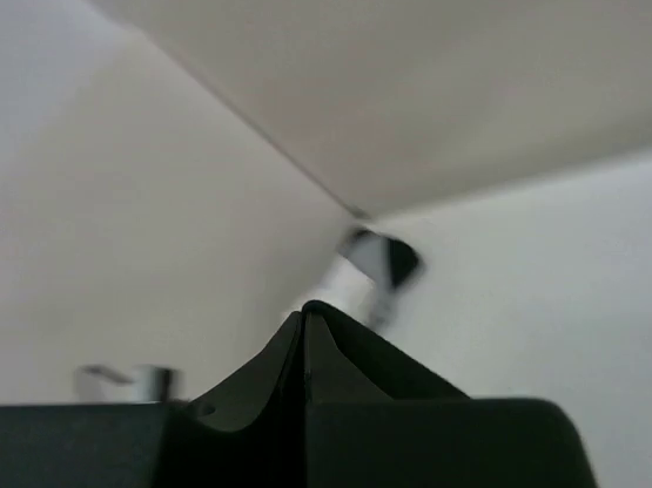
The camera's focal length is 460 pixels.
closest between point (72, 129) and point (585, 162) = point (585, 162)
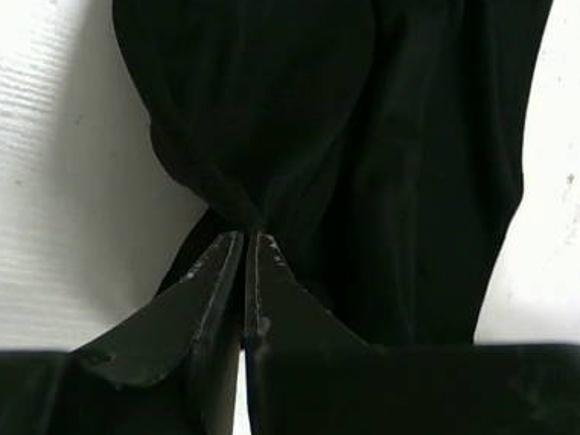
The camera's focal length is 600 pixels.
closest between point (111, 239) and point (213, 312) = point (213, 312)
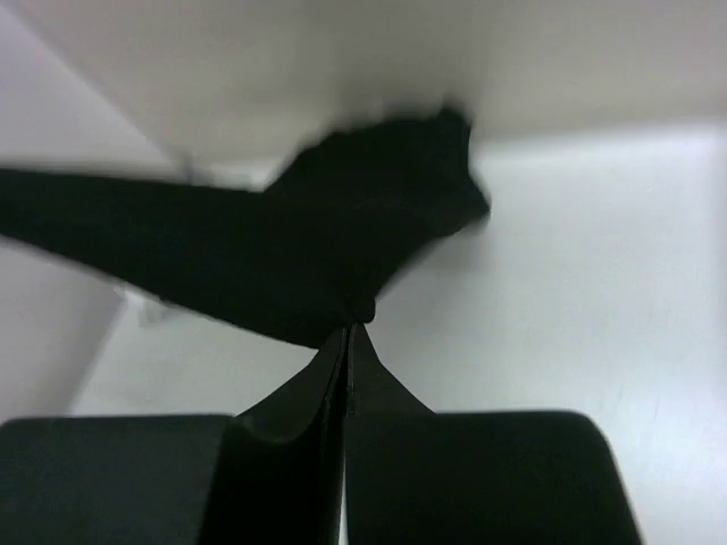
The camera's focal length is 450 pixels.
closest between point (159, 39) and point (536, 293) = point (536, 293)
